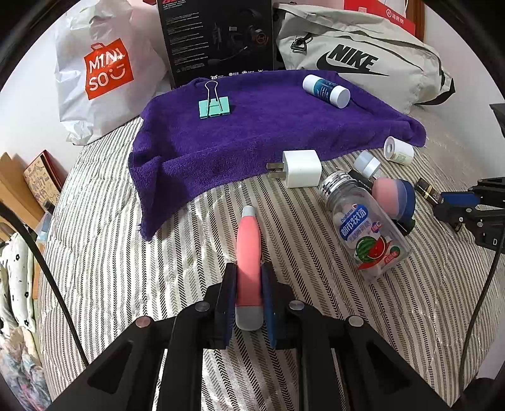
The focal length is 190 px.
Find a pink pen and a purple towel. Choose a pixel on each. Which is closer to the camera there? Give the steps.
Pink pen: at (248, 253), depth ≈ 12.3 cm
Purple towel: at (252, 126), depth ≈ 21.5 cm
Compare the depths: 12.3 < 21.5
Closer: pink pen
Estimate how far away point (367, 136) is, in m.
0.17
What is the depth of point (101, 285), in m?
0.13
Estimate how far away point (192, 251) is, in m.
0.14
